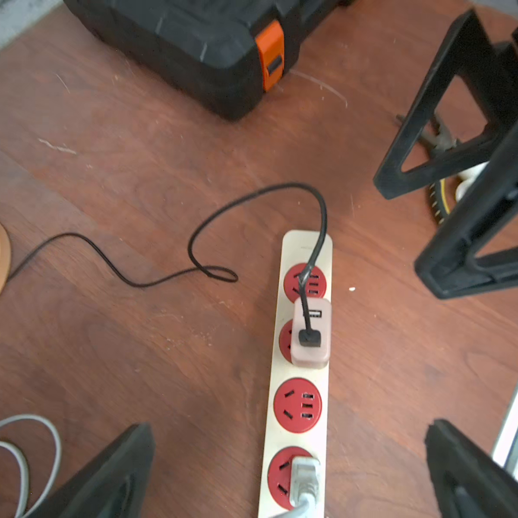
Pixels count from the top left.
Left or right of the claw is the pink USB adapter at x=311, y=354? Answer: Right, that's it.
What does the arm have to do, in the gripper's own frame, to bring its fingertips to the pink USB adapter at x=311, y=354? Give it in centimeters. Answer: Move the gripper 1.3 centimeters right, 5.4 centimeters down and 9.0 centimeters forward.
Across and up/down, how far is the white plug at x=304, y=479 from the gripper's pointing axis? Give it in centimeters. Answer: The in-plane displacement from the gripper axis to the white plug at x=304, y=479 amounts to 0.9 centimeters right and 12.0 centimeters down.
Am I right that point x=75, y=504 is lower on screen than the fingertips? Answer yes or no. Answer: Yes.
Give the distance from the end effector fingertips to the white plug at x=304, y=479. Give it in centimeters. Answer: Roughly 13.1 centimeters.
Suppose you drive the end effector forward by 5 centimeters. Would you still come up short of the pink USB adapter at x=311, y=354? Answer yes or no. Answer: yes
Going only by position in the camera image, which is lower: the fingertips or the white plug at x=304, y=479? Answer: The white plug at x=304, y=479 is lower in the camera image.
